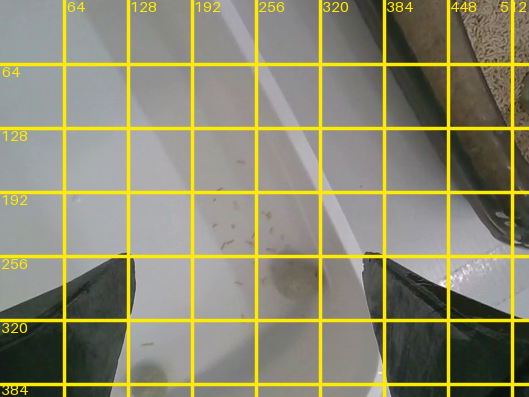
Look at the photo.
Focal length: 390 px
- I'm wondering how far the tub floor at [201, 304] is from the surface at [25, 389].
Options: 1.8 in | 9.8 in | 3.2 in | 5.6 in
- 9.8 in
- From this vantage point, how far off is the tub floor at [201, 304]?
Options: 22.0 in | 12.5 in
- 12.5 in
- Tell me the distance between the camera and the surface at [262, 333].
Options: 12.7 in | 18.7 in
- 12.7 in
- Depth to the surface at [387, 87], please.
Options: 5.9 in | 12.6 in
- 12.6 in
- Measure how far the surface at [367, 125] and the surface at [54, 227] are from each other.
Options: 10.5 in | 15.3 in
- 10.5 in
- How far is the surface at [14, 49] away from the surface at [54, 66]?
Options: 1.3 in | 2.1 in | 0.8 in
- 1.3 in
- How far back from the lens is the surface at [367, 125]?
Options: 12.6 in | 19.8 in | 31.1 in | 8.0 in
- 12.6 in
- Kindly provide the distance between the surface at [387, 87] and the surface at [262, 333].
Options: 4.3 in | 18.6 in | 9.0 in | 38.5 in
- 9.0 in
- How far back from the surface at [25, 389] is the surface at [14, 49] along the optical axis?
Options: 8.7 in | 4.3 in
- 8.7 in
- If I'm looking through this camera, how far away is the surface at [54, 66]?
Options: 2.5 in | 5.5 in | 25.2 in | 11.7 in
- 11.7 in
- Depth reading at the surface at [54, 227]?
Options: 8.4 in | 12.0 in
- 12.0 in
